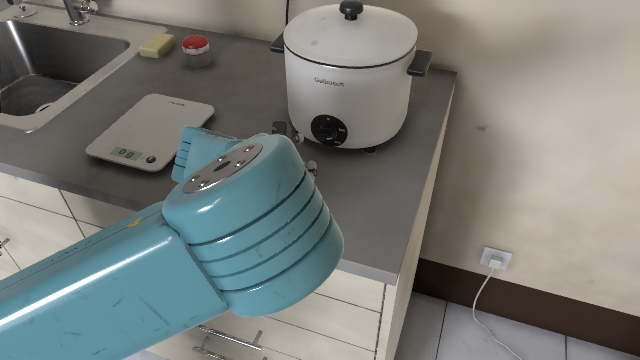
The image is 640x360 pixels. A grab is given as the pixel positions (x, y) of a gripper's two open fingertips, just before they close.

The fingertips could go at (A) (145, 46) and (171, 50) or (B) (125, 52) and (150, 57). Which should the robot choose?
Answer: A

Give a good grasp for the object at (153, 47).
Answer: [[136, 53], [165, 56]]

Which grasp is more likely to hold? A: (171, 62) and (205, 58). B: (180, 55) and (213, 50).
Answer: B

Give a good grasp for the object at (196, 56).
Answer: [[178, 53], [215, 50]]

